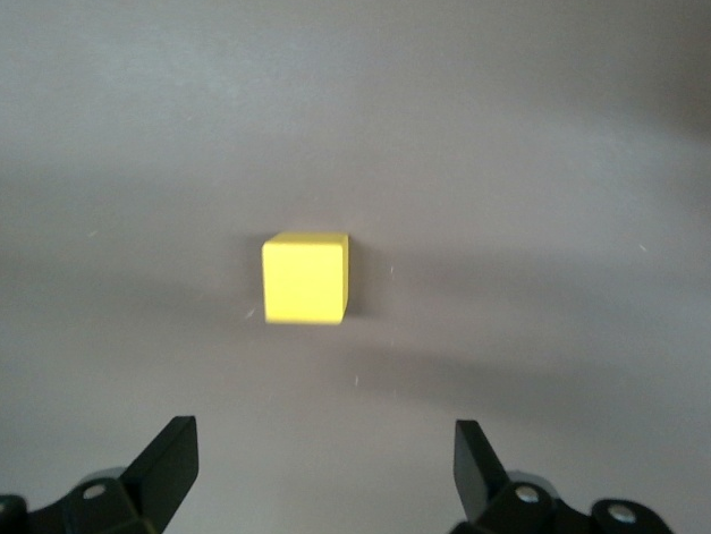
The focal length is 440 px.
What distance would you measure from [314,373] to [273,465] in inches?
3.59

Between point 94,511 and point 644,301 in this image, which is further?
point 644,301

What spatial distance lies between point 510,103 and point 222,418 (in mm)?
316

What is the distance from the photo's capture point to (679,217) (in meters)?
0.29

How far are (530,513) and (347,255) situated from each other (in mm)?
220

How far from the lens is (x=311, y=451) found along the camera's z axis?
35.3 centimetres

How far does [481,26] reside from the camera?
10.81 inches

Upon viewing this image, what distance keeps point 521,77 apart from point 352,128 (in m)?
0.11

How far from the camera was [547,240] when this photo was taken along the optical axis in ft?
0.99

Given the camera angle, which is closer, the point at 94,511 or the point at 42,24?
the point at 94,511

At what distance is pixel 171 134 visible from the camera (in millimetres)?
302

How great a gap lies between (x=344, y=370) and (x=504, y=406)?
0.411ft

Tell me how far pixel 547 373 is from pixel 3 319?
0.42 metres

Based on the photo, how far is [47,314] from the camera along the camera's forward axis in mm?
340

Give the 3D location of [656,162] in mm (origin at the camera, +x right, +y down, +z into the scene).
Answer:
(198, -69, 285)

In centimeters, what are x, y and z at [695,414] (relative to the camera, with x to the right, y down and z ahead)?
(25.5, 11.1, 32.3)

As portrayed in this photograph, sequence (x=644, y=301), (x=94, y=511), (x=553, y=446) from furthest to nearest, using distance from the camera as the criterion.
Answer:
(x=553, y=446) > (x=644, y=301) > (x=94, y=511)

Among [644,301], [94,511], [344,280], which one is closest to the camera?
[94,511]

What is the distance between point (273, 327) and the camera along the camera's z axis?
1.083ft

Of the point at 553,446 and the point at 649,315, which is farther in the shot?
the point at 553,446

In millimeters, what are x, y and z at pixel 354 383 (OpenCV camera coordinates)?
(-1, 90, 336)

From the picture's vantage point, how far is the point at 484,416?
0.34 m

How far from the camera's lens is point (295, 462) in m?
0.36
